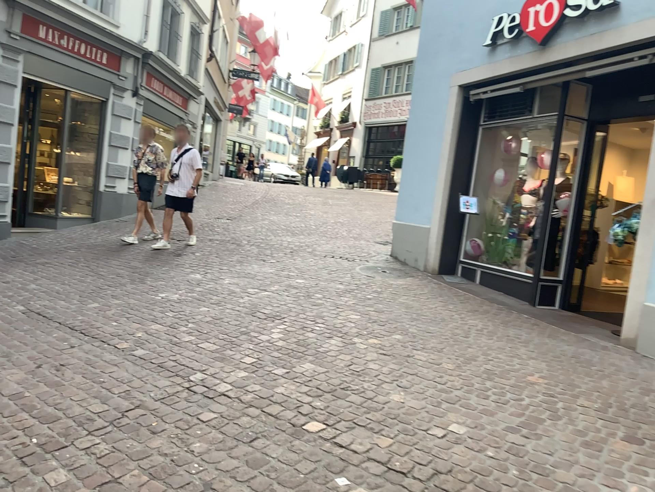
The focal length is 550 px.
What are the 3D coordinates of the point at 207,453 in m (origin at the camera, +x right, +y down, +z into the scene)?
(-0.52, 0.93, 2.45)

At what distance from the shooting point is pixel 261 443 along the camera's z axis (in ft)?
8.39

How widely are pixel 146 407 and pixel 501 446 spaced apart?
5.95 feet

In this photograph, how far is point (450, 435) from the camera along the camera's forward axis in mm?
2703

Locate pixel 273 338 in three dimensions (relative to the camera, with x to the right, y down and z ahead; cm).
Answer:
(-37, 69, 412)

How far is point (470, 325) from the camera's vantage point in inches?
189

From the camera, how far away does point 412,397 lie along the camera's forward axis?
10.4 feet

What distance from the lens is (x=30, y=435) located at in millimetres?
2564

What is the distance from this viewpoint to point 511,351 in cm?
414

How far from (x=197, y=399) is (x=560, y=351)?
281cm

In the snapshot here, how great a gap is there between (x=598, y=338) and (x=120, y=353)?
390 cm

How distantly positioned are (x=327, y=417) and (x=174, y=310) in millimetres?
2413

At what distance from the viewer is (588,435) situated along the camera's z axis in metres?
2.79

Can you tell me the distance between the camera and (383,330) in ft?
14.7

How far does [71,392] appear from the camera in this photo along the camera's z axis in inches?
120

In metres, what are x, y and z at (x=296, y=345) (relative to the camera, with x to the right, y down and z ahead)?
(-0.19, 0.72, 3.97)

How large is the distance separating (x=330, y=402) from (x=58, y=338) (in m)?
2.16
